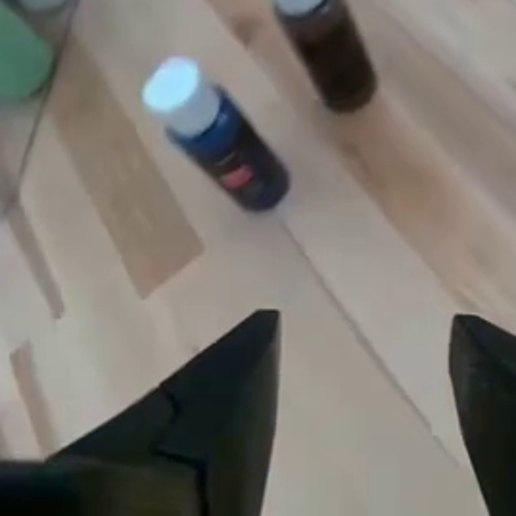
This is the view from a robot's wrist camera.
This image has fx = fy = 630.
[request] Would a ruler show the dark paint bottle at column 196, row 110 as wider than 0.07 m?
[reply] No
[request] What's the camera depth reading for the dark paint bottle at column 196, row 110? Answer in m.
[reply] 0.264
